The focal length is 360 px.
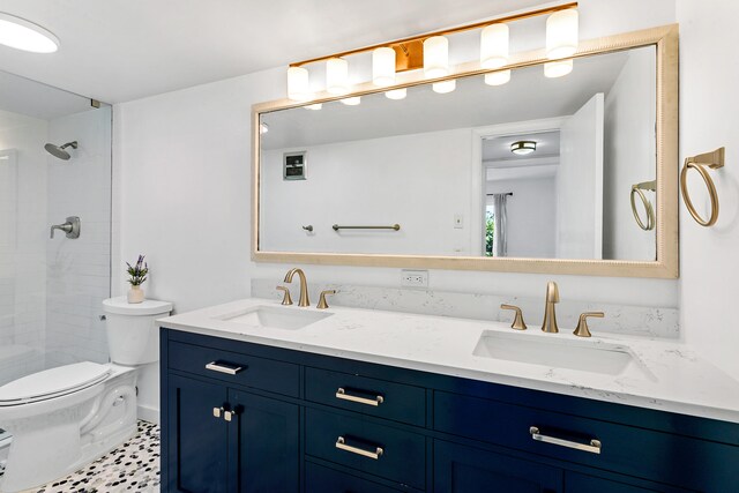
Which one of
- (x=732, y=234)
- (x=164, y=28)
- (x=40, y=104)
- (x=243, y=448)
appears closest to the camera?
(x=732, y=234)

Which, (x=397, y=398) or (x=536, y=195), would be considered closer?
(x=397, y=398)

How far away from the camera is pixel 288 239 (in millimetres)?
1945

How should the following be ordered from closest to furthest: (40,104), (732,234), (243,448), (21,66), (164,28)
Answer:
(732,234), (243,448), (164,28), (21,66), (40,104)

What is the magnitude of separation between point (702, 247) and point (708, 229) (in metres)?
0.06

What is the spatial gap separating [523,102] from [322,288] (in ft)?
4.13

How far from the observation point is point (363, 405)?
111 cm

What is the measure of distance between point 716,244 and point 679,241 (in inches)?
9.4

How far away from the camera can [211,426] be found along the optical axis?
1.41 meters

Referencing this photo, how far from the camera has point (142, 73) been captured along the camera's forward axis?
6.72 ft

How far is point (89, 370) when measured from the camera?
6.72 ft

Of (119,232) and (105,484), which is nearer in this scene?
(105,484)

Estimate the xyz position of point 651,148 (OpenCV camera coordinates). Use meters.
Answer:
(1.01, -0.35, 1.27)

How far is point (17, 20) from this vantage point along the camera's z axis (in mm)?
1532

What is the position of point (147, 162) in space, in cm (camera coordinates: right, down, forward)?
(-150, -57, 239)

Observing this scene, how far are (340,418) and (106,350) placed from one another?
7.31 feet

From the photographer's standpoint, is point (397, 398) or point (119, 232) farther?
point (119, 232)

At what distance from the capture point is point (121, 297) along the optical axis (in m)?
2.42

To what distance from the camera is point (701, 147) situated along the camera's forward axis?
1084 millimetres

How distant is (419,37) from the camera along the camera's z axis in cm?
158

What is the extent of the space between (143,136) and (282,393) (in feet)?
6.90

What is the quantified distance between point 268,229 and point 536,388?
5.05ft

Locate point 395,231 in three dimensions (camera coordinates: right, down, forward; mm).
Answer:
(125, -72, 1702)
